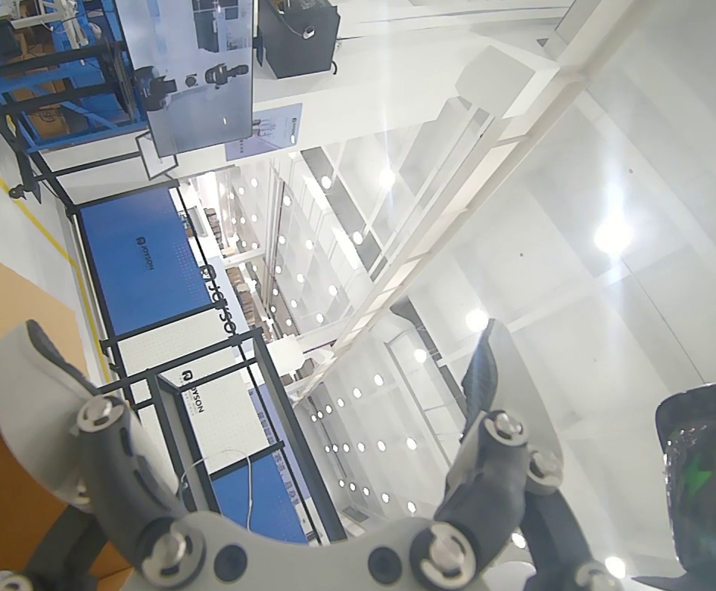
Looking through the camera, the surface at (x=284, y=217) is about 6150mm away.
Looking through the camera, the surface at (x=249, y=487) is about 2609mm away.
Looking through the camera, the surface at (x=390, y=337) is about 6379mm away.
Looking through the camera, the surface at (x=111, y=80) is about 2168mm away.
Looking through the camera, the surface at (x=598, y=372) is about 4668mm away.
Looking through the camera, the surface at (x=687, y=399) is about 485mm away.
